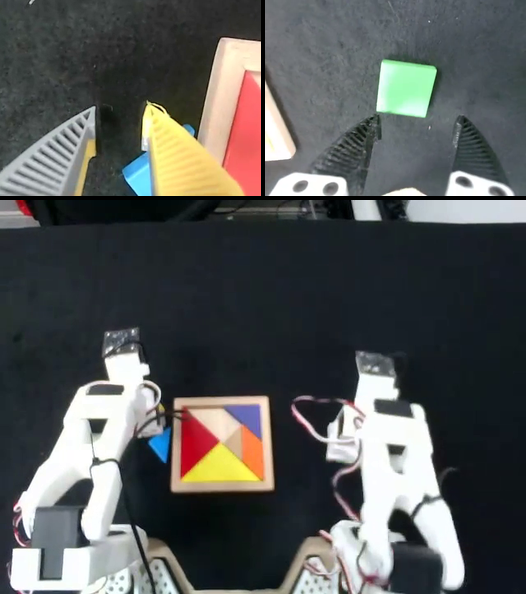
Input: How far off is the blue triangle at column 137, row 177 from whoever took this picture? Tell me briefly.
Output: Estimated at 12.6 cm.
Input: Checking: how far is the spot at column 105, row 88 from my camera right now? Tell me briefly.
Output: About 12.3 cm.
Input: How far do you reckon the spot at column 105, row 88 is from the blue triangle at column 137, row 177? Answer in a sentence.
Output: That's roughly 3.8 cm.
Input: What's the length of the vector from the spot at column 61, row 116 to the spot at column 97, row 182? Tell me briefly.
Output: Around 3.4 cm.
Input: Estimate depth: the spot at column 28, row 89. Answer in a sentence.
Output: It's about 12.1 cm away.
Input: please estimate depth for the spot at column 61, row 116
Answer in a sentence.
Output: That's 12.5 cm.
